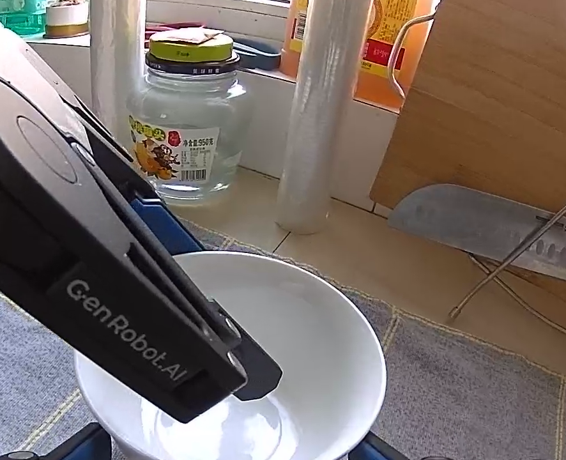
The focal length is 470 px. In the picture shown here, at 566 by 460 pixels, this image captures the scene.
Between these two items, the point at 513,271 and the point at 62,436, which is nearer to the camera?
the point at 62,436

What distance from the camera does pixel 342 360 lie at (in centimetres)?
16.3

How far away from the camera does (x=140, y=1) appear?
41.1 cm

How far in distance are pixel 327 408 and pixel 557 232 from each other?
257mm

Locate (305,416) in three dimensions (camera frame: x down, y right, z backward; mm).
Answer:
(67, 9, -163)

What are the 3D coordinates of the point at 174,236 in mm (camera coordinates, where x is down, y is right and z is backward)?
(2, -42, -183)

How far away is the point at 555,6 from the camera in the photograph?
0.30 m

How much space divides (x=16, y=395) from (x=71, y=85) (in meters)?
0.43

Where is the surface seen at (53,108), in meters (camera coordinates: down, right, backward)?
(-0.033, -0.056, -0.107)

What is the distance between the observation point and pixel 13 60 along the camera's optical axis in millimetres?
101

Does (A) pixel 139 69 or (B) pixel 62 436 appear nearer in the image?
(B) pixel 62 436

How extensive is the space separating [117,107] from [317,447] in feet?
1.32

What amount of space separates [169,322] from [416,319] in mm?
301

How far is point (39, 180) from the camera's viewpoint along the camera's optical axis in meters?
0.06

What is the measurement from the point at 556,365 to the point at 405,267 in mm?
158

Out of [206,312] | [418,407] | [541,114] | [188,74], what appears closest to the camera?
[206,312]

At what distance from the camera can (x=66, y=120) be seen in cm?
11.3

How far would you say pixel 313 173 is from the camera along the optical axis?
0.40 m

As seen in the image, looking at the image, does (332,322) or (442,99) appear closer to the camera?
(332,322)

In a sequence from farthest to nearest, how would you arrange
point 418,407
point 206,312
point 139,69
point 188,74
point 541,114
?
point 139,69
point 188,74
point 541,114
point 418,407
point 206,312

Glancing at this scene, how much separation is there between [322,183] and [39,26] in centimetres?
48.1

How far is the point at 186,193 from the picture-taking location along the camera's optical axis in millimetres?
430

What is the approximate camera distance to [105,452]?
0.12m
